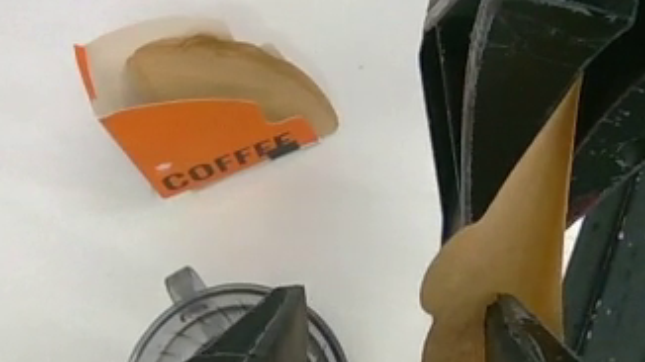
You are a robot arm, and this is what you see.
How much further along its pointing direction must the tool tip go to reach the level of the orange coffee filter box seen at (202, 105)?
28.6 cm
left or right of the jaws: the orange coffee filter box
left
